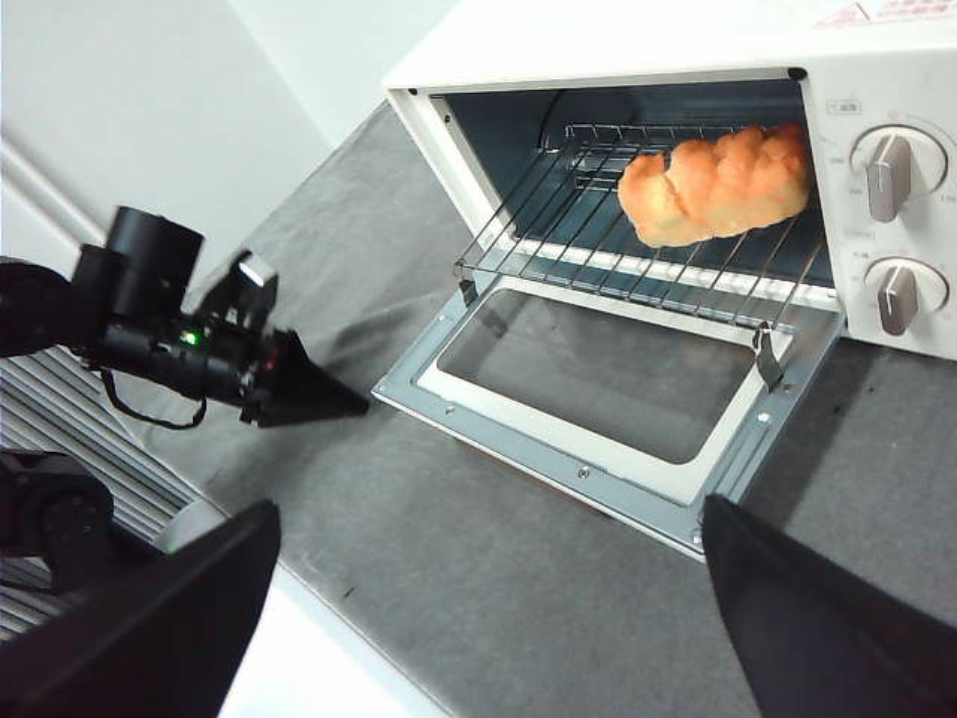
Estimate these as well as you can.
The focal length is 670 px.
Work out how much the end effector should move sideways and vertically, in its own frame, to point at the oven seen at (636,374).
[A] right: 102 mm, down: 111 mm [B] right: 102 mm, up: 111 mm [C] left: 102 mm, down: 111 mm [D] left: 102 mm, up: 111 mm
A
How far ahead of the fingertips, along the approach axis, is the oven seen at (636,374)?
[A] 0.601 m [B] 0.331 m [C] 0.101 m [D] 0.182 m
B
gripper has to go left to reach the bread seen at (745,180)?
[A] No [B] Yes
A
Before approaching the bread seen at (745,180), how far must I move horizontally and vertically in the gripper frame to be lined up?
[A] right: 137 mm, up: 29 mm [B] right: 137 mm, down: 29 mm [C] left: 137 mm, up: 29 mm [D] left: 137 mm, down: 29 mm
A
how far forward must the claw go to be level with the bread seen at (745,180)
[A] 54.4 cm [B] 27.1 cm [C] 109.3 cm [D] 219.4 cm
B
